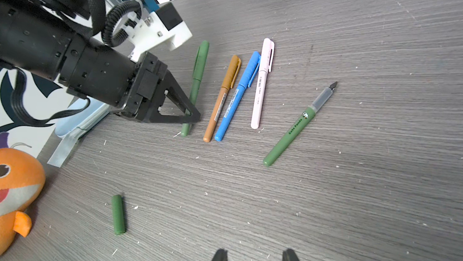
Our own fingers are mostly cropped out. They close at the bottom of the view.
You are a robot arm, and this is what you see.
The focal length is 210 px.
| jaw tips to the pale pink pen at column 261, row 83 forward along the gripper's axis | 23.0 centimeters |
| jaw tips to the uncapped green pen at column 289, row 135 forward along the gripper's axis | 15.8 centimeters |
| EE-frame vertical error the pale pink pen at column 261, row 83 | 1.9 centimeters up |
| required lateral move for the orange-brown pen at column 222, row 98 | left |
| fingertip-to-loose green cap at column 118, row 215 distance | 29.6 centimeters |
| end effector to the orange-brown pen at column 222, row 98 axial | 24.4 centimeters |
